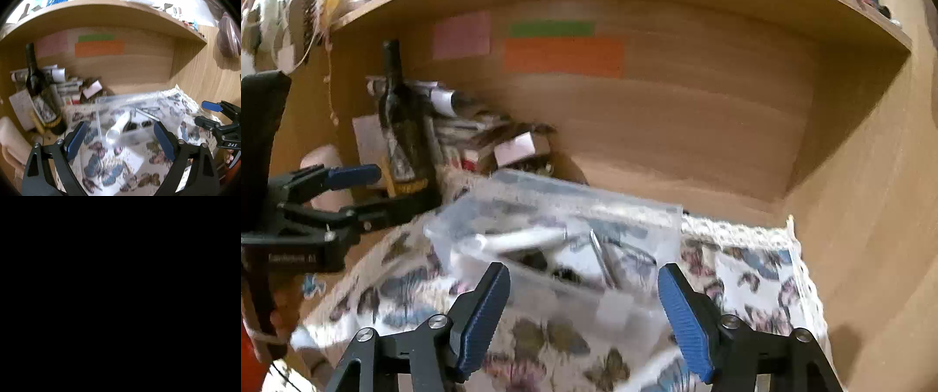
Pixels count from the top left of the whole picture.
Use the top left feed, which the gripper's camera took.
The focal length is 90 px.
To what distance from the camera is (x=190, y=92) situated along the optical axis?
38.3 cm

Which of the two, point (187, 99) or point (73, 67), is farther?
point (187, 99)

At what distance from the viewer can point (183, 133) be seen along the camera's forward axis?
0.842ft

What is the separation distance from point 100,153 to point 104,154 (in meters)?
0.011

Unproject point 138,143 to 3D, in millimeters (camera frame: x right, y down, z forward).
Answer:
(51, 132, 241)

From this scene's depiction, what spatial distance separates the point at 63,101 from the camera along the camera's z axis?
273 mm

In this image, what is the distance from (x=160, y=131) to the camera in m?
0.089

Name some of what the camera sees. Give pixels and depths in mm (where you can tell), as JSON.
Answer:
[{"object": "butterfly cloth", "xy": [104, 167], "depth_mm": 176}, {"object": "silver metal tube", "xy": [148, 115], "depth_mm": 339}, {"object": "clear plastic bin", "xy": [104, 100]}, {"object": "dark wine bottle", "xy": [39, 93]}]

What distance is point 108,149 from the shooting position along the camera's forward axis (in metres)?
0.221

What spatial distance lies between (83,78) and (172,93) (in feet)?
1.545

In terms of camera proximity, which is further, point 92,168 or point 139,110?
point 139,110

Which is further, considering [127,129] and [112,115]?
[112,115]

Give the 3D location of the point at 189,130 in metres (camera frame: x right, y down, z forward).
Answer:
(0.260, 0.126, 0.264)

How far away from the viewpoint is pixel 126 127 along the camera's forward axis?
0.275m

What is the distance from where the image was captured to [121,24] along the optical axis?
0.873 feet

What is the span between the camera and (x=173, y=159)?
0.053m

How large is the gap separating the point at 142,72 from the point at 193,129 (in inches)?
14.10

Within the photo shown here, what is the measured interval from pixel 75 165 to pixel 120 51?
0.435m
